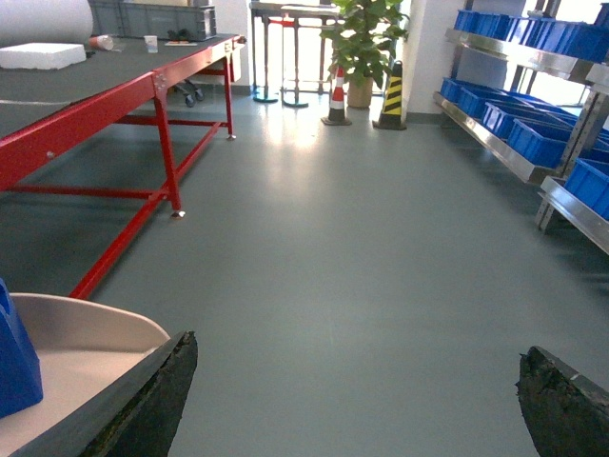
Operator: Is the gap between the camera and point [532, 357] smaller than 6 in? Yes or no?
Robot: yes
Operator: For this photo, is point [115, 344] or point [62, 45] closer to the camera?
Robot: Pretty sure it's point [115, 344].
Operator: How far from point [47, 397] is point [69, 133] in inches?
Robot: Around 45.1 in.
